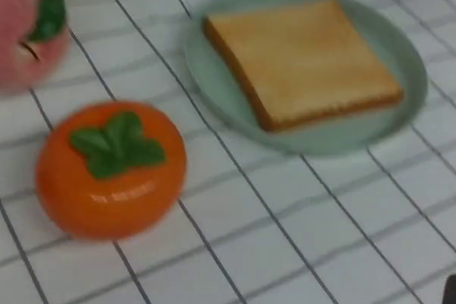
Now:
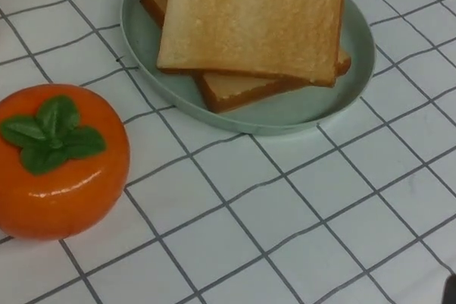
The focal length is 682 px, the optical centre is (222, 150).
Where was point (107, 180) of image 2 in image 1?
[164, 187]
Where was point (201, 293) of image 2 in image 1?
[247, 300]
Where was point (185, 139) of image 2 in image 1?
[238, 157]
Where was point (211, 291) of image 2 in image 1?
[257, 299]
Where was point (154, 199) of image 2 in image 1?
[205, 210]
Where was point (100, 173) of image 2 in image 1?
[158, 181]
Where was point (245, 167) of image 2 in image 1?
[295, 184]
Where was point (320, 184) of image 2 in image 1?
[368, 205]
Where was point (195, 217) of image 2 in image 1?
[244, 230]
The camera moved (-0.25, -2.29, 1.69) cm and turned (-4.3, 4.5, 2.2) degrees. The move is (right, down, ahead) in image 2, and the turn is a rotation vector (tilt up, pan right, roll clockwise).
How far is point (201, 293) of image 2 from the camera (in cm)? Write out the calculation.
Match in image 1: (247, 300)
Lens distortion: small
Without the rotation = (247, 300) rotated by (4.3, -4.5, -2.2) degrees = (198, 247)
Parallax in y = 247 - 293 = -46 px
Pixels from centre = 247 - 150 = 97 px
Depth = (focal length * move down - pixels from centre * move ahead) / parallax = (682 * (-2.29) - 97 * 1.69) / (-46) = (-1561.78 - 163.93) / (-46) = -1725.71 / (-46) = 37.5 cm
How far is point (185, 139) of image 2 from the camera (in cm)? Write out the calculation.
Match in image 1: (238, 157)
Lens distortion: small
Without the rotation = (238, 157) rotated by (4.3, -4.5, -2.2) degrees = (184, 106)
Parallax in y = 106 - 139 = -33 px
Pixels from centre = 106 - 150 = -44 px
Depth = (focal length * move down - pixels from centre * move ahead) / parallax = (682 * (-2.29) - (-44) * 1.69) / (-33) = (-1561.78 - (-74.36)) / (-33) = -1487.42 / (-33) = 45.1 cm
